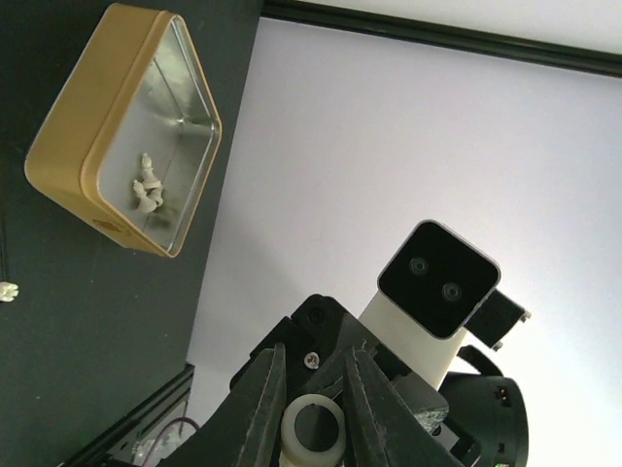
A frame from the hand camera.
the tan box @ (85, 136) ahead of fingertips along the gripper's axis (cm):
20.4
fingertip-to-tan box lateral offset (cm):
left: 16.9
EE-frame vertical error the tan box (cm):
up: 1.8
